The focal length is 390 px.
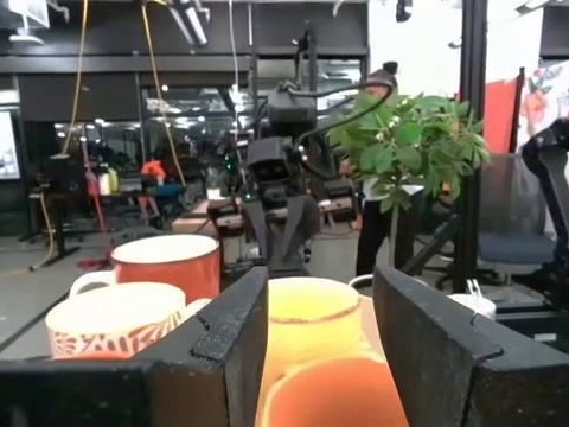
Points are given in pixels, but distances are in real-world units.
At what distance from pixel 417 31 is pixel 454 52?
0.473 m

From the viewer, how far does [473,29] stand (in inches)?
28.66

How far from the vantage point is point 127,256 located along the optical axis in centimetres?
33.0

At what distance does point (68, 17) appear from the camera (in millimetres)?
4601

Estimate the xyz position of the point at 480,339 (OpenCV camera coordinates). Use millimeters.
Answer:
(33, 21, 63)

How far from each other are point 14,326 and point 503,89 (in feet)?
14.425

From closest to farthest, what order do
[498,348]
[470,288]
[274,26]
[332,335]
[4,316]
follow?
[498,348] < [332,335] < [470,288] < [4,316] < [274,26]

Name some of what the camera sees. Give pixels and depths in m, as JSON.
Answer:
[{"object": "orange mug", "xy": [331, 397], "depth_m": 0.190}]

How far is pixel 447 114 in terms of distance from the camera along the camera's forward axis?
0.604m

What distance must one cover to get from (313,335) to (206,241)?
178 millimetres

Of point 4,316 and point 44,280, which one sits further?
point 44,280

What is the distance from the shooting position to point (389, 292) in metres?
0.091

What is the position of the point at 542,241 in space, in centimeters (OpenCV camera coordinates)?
(192.5, 20.8, 283.2)

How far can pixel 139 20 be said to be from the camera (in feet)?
15.523

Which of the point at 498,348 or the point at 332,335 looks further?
the point at 332,335

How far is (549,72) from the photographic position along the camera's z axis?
9.636ft

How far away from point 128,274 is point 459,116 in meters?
0.568

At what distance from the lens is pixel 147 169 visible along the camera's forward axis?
469.5 centimetres
